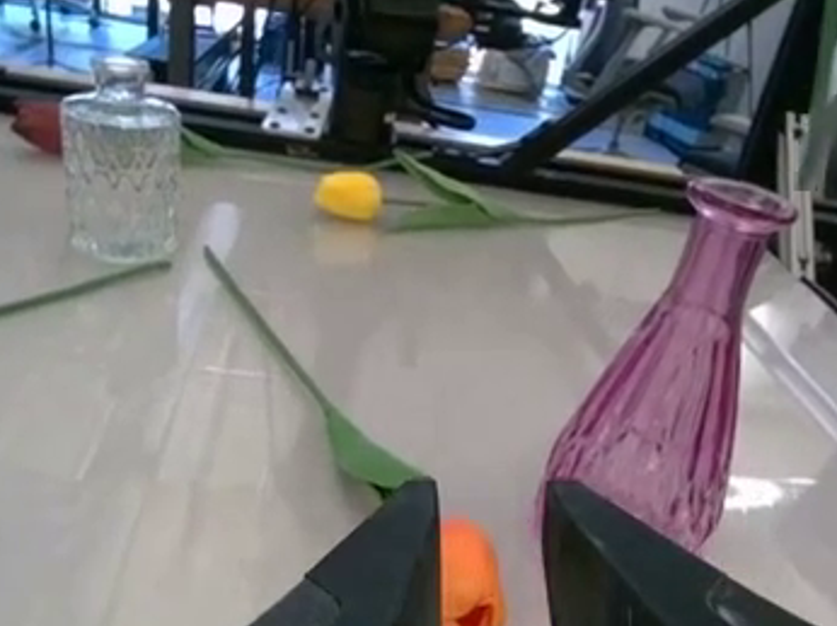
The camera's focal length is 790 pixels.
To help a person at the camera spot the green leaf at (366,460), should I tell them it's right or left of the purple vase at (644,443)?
Left
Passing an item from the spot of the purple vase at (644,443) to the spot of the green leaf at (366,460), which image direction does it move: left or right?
Left
